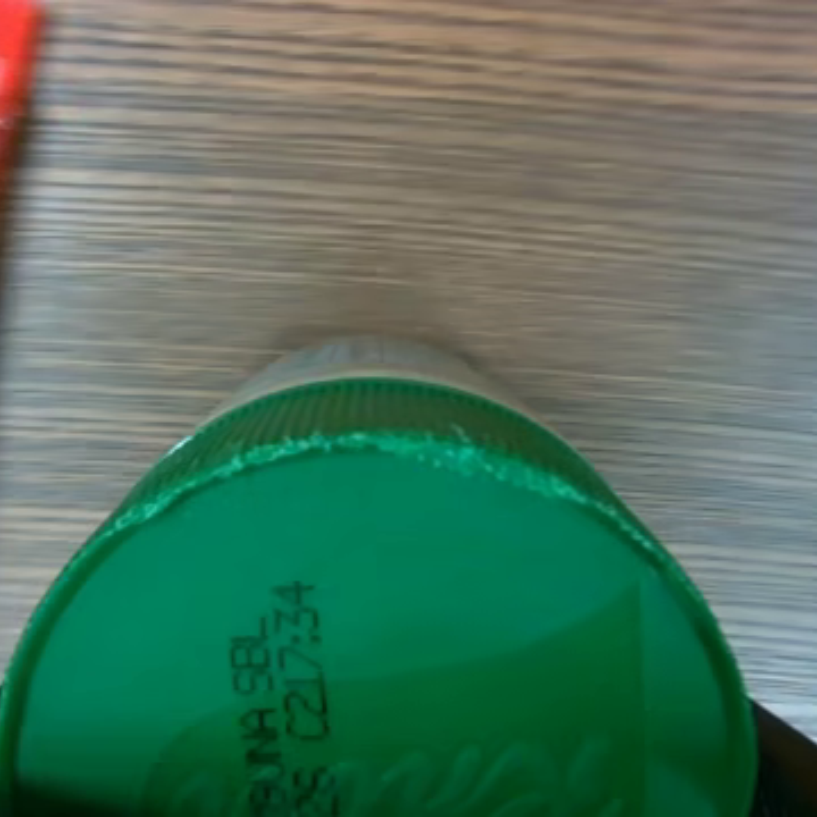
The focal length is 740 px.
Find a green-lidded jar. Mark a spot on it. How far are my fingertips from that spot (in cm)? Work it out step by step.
Where the fingertips would meet: pixel (367, 677), depth ~ 9.5 cm
Green-lidded jar: pixel (373, 625), depth ~ 5.9 cm
Forward = object depth - fingertip depth = 5.9 - 9.5 = -3.6 cm
Right of the fingertips ~ 0.1 cm
Down from the fingertips ~ -1.7 cm
Total distance = sqrt(forward**2 + right**2 + down**2) = sqrt((-3.6)**2 + 0.1**2 + (-1.7)**2) = 4.0 cm
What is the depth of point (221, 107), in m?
0.132
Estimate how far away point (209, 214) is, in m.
0.135
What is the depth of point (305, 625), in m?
0.059
